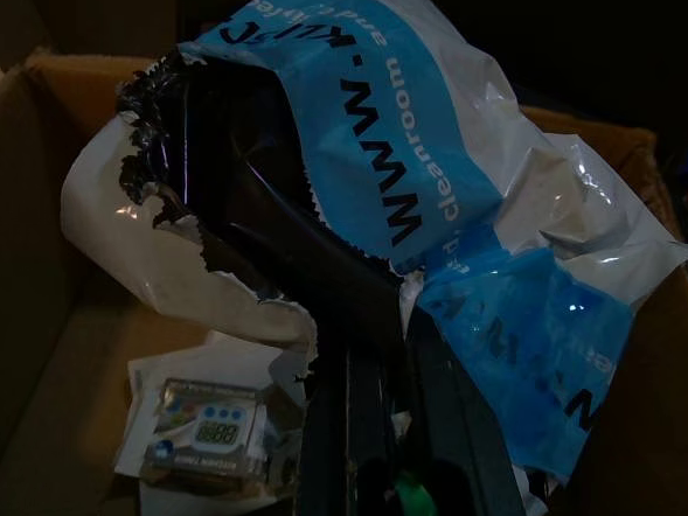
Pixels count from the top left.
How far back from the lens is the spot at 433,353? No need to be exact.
Somewhere near 8cm.
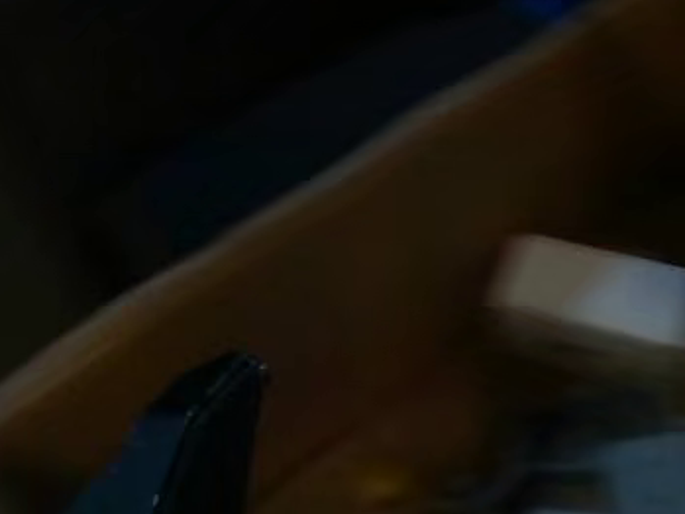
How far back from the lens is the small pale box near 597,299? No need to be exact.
Somewhere near 36cm.
